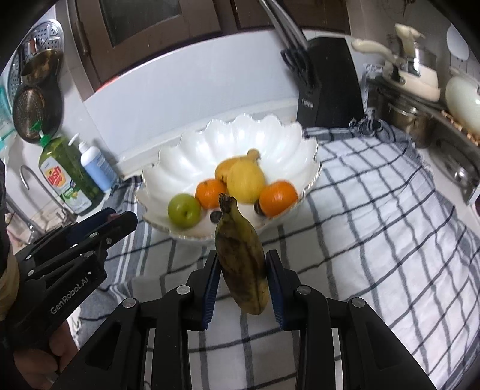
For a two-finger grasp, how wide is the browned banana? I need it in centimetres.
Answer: 2.6 cm.
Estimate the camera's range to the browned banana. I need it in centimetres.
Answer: 9.8 cm.
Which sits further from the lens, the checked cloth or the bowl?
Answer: The bowl.
